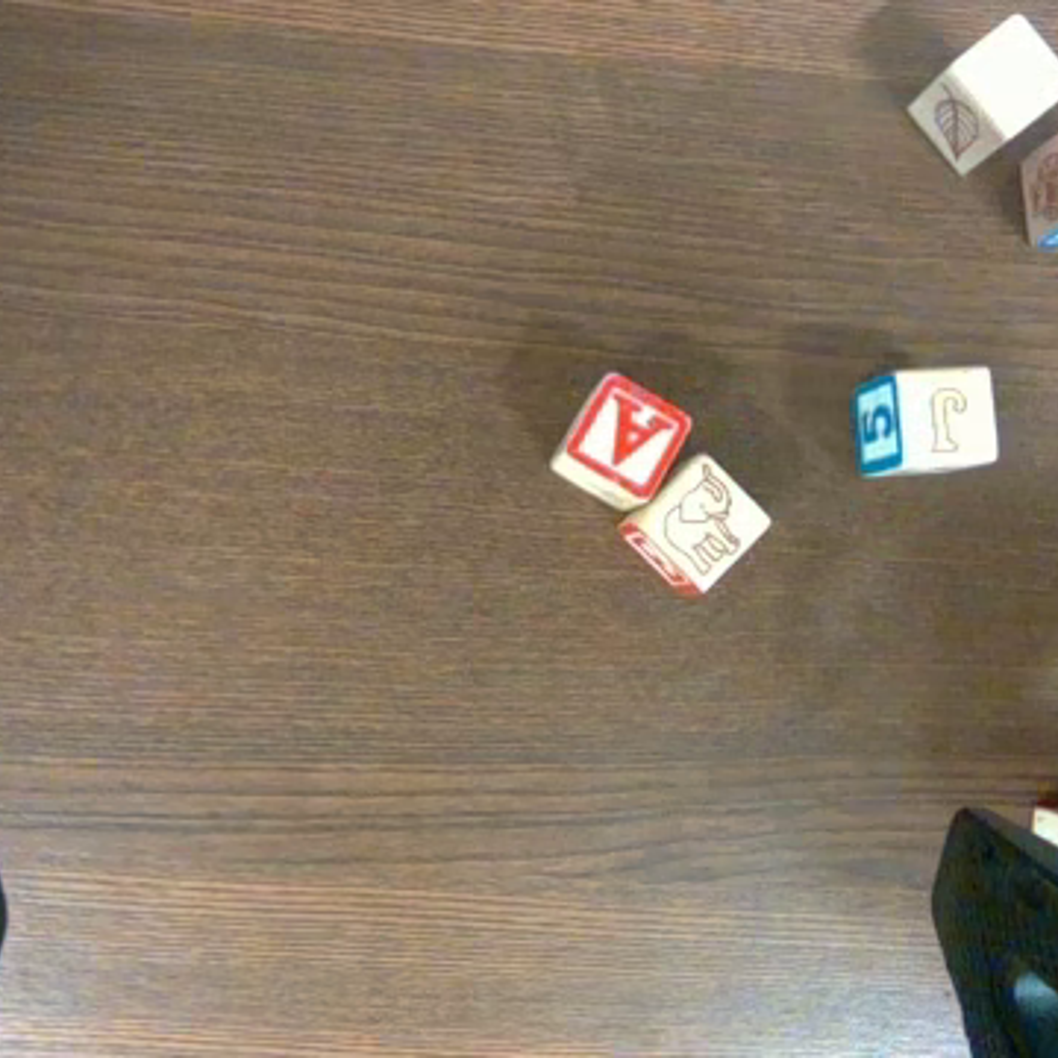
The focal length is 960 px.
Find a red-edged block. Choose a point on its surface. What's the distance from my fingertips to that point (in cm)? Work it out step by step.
Where the fingertips would meet: pixel (466, 870), depth ≈ 9.5 cm
Red-edged block: pixel (621, 451), depth ≈ 28.6 cm
Forward = object depth - fingertip depth = 28.6 - 9.5 = 19.1 cm
Right of the fingertips ≈ 4.4 cm
Down from the fingertips ≈ -5.8 cm
Straight-line distance = √(forward² + right² + down²) = √(19.1² + 4.4² + (-5.8)²) = 20.4 cm
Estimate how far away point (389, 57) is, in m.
0.324
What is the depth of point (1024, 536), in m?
0.323
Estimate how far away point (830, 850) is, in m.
0.311
